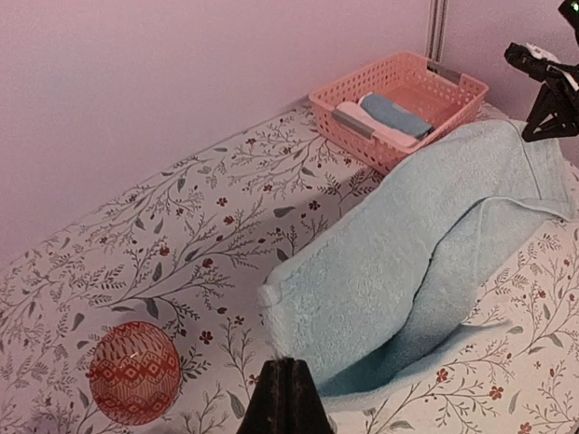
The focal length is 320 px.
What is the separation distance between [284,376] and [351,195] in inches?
15.76

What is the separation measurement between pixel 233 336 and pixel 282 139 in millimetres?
355

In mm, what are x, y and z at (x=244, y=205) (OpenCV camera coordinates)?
(-67, -18, 476)

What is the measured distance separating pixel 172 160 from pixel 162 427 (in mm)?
437

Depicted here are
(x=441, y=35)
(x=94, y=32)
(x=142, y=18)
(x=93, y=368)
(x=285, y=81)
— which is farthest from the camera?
(x=441, y=35)

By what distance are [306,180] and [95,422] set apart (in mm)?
461

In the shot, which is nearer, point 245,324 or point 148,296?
point 245,324

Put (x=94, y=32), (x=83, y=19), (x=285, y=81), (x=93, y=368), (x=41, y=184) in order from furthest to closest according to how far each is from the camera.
(x=285, y=81) > (x=41, y=184) > (x=94, y=32) > (x=83, y=19) > (x=93, y=368)

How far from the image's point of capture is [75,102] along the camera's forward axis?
1.241 ft

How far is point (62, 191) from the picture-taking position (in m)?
0.451

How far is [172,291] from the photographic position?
0.397 meters

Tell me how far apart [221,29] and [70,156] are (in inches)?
12.52

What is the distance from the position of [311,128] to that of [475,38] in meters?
0.470

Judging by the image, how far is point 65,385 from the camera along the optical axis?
31.7cm

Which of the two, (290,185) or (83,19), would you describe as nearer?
(83,19)

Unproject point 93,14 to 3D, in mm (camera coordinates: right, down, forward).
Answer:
(-264, -273, 311)

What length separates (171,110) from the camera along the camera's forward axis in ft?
1.582

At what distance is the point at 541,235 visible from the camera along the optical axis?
37.9cm

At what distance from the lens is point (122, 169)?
0.498 metres

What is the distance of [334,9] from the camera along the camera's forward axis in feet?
1.650

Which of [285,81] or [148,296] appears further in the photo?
[285,81]

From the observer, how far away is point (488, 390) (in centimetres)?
27.3

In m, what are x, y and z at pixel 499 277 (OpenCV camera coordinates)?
(0.278, 0.080, 0.354)
